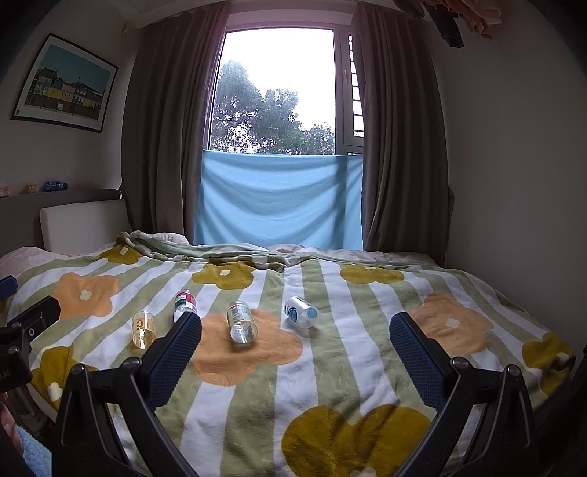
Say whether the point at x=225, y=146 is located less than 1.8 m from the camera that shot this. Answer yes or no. Yes
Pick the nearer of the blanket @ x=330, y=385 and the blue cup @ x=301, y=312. The blanket is in front.
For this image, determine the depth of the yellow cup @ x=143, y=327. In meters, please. 0.380 m or so.
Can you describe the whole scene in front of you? I'm looking across a bed covered with a green-and-white striped spread that has large orange and yellow flowers, with four can-like containers lying or standing on it. Behind it is a tall window with dark curtains at the sides and a light blue cloth across its lower part. My two dark gripper fingers are in the foreground, and a framed picture hangs on the left wall.
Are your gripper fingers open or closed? Open, with a wide gap
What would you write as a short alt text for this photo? A robot gripper faces four can-like containers on a flowered, striped bedspread in front of a tall window.
